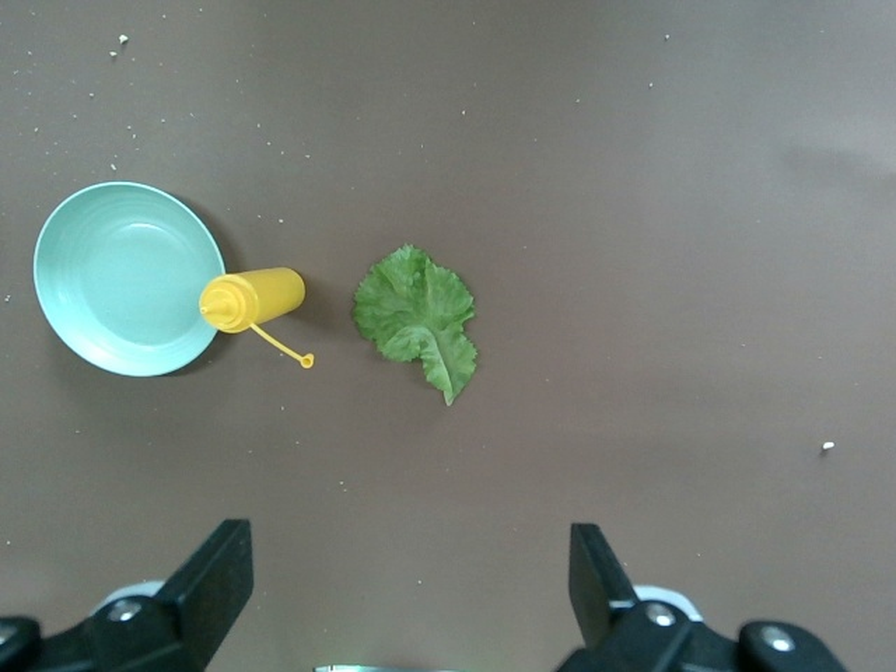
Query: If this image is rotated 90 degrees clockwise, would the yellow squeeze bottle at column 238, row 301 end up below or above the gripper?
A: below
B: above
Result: B
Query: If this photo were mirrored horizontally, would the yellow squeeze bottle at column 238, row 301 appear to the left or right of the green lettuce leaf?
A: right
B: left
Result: A
